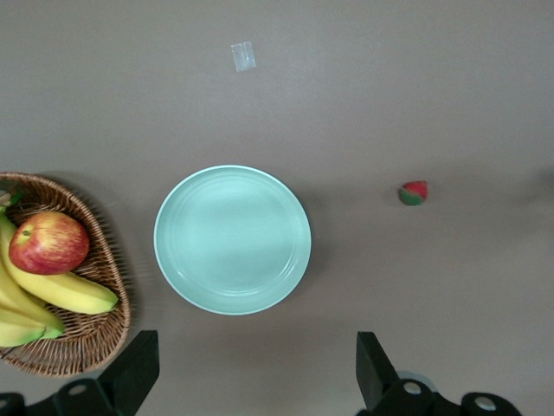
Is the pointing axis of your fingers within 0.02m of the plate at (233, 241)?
Nope

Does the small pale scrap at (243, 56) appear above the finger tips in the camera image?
Yep

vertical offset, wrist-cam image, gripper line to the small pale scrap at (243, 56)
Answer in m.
Up 0.22m

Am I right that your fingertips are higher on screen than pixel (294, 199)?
Nope

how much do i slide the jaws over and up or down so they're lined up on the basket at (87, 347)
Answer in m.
Left 0.26m; down 0.15m

